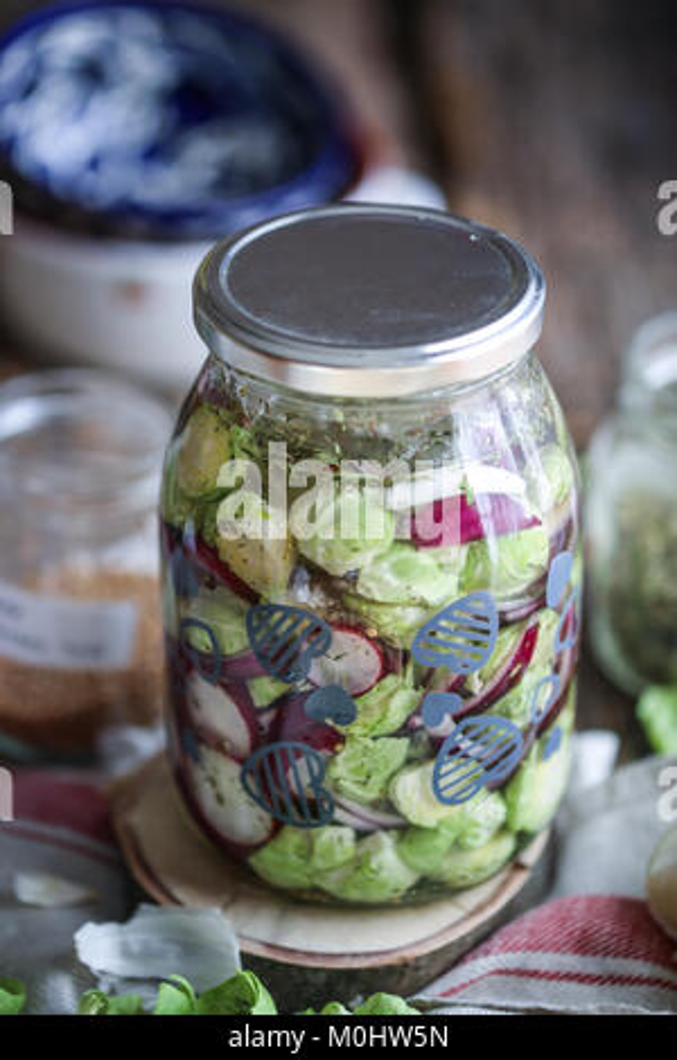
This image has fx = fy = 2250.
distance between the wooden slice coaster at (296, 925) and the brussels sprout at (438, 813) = 5.3 cm
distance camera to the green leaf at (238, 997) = 55.3 cm
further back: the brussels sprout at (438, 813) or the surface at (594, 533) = The surface at (594, 533)
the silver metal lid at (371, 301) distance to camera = 53.0 cm
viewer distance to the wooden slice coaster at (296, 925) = 58.2 cm
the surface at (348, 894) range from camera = 57.3 cm
